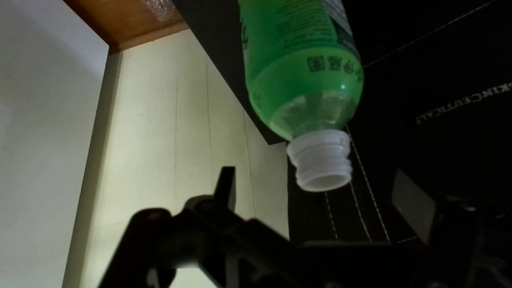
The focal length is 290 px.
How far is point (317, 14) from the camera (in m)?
0.15
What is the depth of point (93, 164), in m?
0.69
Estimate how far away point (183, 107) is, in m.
0.68
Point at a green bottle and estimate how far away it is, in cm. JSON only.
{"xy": [304, 68], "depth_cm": 13.7}
